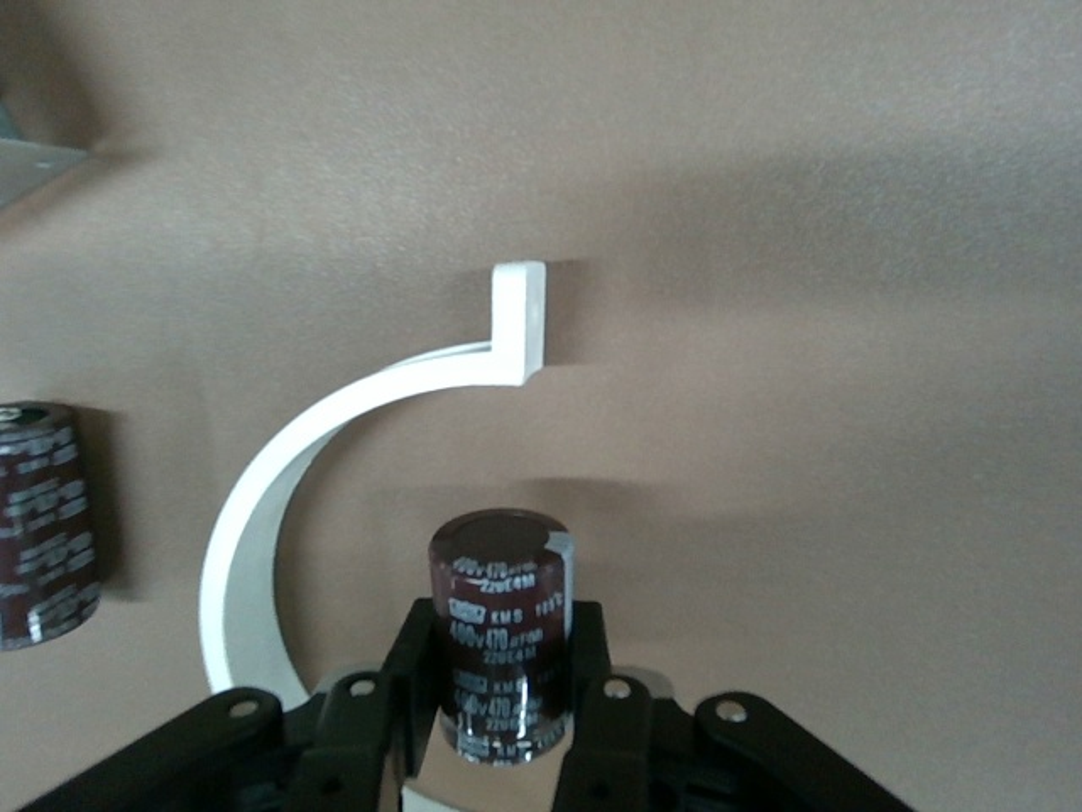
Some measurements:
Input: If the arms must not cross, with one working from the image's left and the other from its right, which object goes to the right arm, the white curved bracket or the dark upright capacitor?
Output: the dark upright capacitor
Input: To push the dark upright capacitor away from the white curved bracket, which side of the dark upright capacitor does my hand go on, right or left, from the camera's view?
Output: left
